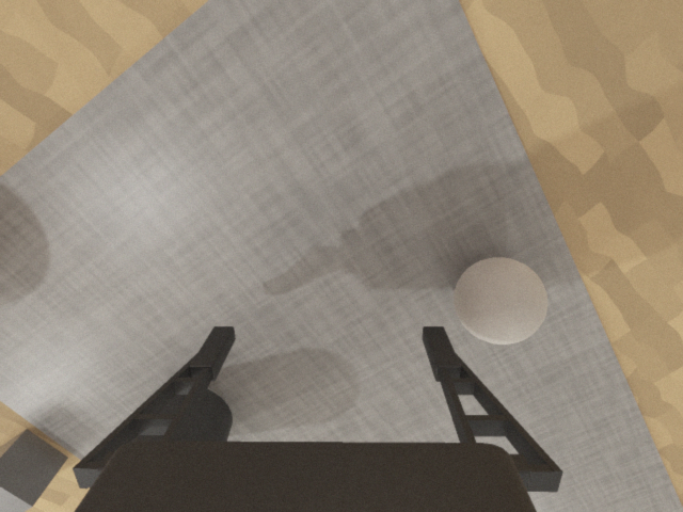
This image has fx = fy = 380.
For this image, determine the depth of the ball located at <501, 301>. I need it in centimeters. approx. 16.7 cm
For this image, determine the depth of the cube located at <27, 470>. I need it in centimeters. approx. 23.6 cm
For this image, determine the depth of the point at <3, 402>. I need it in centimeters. approx. 23.6 cm
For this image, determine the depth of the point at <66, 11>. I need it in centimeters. approx. 15.6 cm
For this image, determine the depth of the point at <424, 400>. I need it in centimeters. approx. 24.1 cm
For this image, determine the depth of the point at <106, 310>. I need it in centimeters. approx. 21.1 cm
